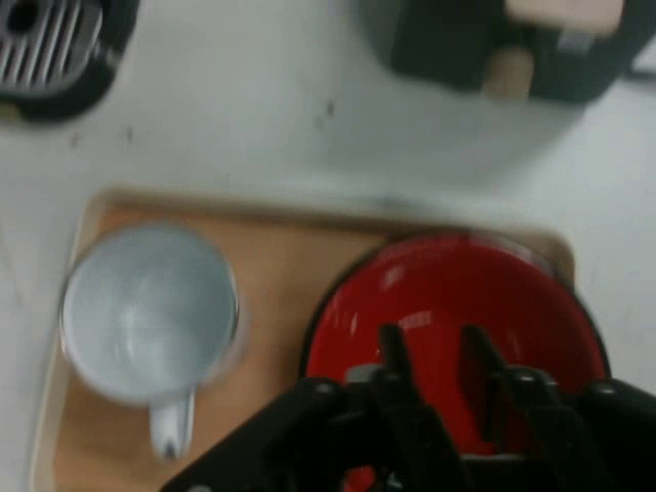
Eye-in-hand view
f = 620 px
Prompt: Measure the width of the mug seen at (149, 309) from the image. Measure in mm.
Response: 83 millimeters

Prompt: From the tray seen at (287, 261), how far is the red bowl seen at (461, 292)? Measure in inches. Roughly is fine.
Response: 4 inches

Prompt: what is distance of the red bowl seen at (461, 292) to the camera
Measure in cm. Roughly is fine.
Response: 36 centimeters

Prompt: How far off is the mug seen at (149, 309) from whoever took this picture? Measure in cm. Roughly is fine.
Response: 34 centimeters

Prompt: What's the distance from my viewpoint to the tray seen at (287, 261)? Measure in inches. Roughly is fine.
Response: 15 inches

